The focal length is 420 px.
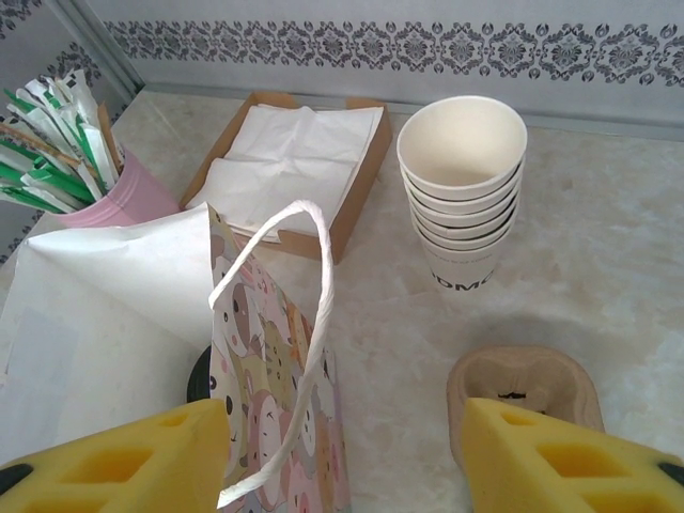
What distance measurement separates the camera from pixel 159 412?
31.5 cm

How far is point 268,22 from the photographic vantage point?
1.947 ft

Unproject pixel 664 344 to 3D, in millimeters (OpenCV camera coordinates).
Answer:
(289, 75, 373)

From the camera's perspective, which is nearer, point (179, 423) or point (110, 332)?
point (179, 423)

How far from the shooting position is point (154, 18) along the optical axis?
2.182 feet

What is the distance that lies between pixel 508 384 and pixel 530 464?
305mm

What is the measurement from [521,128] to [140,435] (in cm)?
29.2

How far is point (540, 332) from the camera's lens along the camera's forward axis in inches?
15.86

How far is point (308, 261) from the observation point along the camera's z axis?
0.50 meters

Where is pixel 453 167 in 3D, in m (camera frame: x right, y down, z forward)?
(0.091, -0.077, 0.343)

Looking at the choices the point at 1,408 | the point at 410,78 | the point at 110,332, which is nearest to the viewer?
the point at 1,408

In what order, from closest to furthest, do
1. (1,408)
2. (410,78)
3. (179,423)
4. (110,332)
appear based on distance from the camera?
(179,423) → (1,408) → (110,332) → (410,78)

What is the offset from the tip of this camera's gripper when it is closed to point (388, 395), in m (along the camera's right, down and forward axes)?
(0.044, 0.095, 0.313)

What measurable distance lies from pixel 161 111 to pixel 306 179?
1.262 feet

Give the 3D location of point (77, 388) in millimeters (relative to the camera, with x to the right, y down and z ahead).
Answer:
(-156, 75, 246)

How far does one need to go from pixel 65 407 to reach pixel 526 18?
1.816ft

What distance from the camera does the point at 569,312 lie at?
1.330 ft

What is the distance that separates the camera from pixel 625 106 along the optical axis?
19.82 inches

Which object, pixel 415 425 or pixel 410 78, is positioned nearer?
pixel 415 425

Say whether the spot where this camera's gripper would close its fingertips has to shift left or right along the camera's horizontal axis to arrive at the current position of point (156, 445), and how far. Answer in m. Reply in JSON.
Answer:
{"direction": "left", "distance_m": 0.032}

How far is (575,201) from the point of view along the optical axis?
46.2 cm

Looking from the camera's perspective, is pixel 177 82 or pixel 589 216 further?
pixel 177 82

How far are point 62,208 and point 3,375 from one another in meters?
0.24

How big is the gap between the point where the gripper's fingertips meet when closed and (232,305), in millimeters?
118

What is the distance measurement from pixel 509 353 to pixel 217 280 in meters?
0.24

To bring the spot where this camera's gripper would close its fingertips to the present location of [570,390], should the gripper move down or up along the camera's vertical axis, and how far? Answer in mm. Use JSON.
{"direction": "down", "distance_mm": 61}

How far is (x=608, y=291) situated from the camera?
40.7cm
